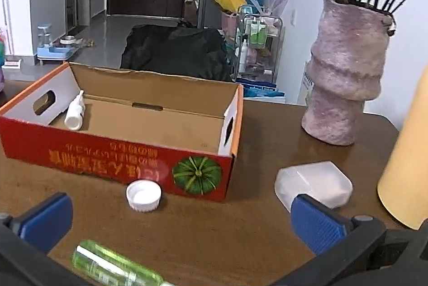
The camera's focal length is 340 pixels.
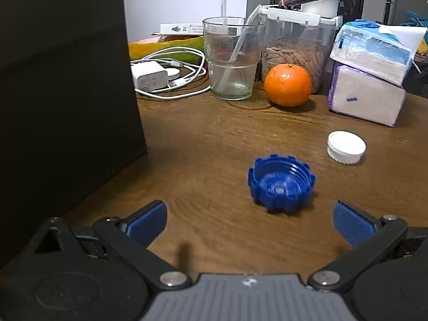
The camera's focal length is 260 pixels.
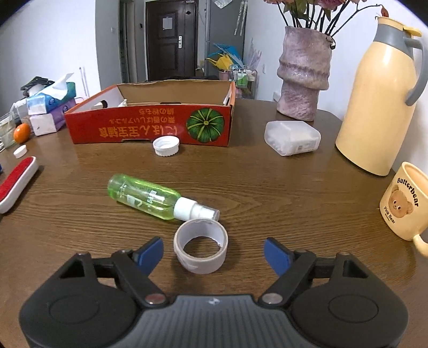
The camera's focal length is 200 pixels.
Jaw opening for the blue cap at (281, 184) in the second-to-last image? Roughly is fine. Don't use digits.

five centimetres

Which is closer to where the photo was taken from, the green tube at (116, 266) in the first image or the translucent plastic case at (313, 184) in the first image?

the green tube

